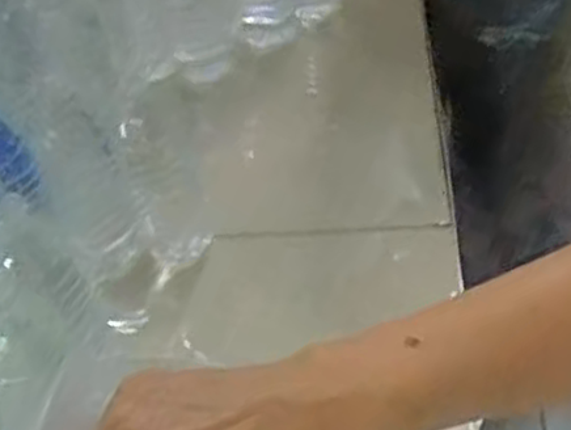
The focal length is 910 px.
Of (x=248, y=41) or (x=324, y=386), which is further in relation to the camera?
(x=248, y=41)

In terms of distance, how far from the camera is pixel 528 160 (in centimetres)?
121.5

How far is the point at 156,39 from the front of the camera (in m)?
0.988

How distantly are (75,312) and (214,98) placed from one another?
1.603 ft

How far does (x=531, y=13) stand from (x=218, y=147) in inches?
16.48

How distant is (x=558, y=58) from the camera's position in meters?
1.162

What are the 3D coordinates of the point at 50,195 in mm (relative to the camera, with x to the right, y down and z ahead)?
(-187, -15, 730)

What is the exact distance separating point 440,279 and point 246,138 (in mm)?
356

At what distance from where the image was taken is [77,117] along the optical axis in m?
0.698

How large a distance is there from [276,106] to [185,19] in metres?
0.177

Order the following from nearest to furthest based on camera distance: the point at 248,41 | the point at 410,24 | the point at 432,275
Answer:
the point at 432,275
the point at 248,41
the point at 410,24

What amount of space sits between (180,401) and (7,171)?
409 mm

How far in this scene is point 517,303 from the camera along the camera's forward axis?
37.3cm

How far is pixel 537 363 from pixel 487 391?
0.025 meters

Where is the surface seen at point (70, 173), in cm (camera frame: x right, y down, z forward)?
(-17.0, -3.3, 72.2)

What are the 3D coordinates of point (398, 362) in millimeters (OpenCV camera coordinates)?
(45, 58, 356)

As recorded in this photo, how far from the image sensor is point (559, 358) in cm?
37.2

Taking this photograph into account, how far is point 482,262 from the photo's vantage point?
3.958 feet

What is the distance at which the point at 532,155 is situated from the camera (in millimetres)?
1214

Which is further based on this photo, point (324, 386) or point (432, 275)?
point (432, 275)

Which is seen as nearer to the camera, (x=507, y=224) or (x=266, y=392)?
(x=266, y=392)

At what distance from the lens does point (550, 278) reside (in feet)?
1.236

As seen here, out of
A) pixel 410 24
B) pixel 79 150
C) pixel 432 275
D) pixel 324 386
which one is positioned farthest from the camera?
pixel 410 24
